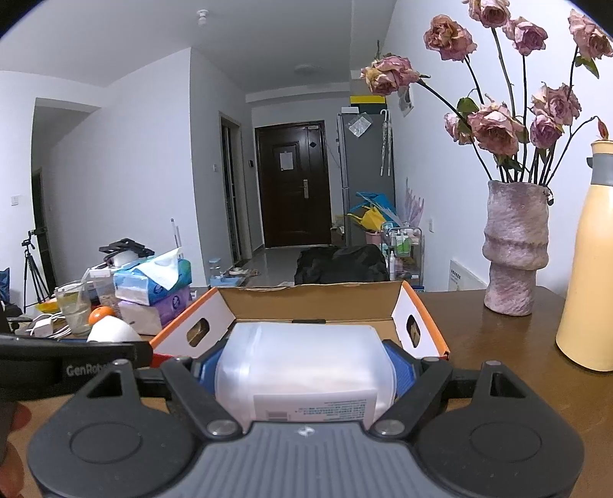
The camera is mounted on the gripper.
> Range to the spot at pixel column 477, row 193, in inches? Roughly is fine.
From the lens, the spot at pixel column 477, row 193 is about 40 inches away.
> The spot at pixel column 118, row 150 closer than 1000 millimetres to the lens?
No
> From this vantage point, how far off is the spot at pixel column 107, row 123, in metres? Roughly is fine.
Along the camera's viewing axis, the spot at pixel column 107, row 123 is 2.36 metres out.
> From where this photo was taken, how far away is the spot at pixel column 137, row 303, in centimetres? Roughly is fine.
The camera sees the spot at pixel column 137, row 303 at a depth of 45 centimetres.
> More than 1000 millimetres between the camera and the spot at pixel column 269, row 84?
Yes
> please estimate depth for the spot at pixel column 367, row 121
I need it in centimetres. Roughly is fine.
Looking through the camera, the spot at pixel column 367, row 121 is about 260 centimetres away.
